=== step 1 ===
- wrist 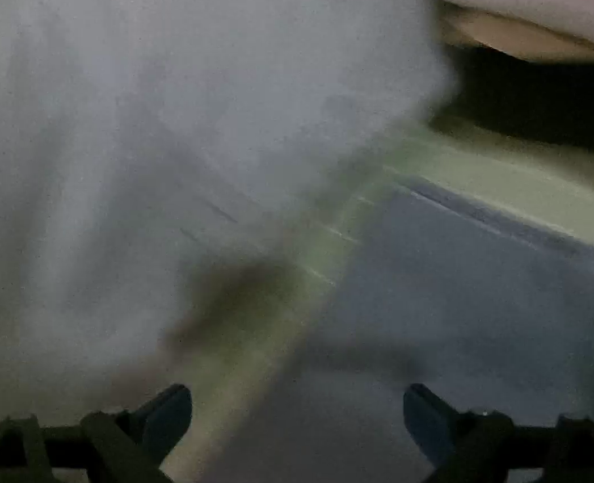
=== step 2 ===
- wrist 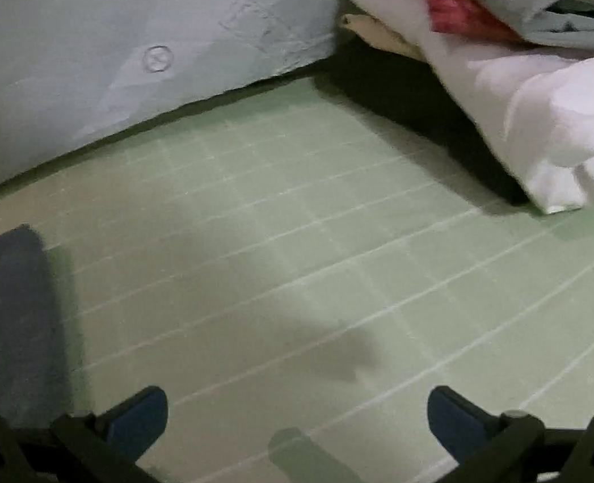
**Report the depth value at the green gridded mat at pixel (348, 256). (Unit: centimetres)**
27.0 centimetres.

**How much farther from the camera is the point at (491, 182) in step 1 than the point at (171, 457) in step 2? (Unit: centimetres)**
11.0 centimetres.

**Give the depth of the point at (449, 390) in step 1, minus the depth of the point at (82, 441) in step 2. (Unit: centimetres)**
14.5 centimetres.

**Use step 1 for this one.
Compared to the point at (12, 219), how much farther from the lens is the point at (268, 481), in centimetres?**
7.7 centimetres.

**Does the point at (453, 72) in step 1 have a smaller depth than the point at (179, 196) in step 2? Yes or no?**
Yes.

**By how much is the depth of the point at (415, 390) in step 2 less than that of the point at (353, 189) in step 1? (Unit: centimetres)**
6.2 centimetres.

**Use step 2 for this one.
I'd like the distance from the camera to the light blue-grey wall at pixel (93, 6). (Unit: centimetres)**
31.9 centimetres.

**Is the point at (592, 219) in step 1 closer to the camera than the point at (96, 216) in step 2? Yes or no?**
Yes.

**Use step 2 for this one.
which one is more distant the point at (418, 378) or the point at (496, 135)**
The point at (496, 135).

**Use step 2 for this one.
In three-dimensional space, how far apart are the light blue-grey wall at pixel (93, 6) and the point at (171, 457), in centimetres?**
38.1 centimetres.

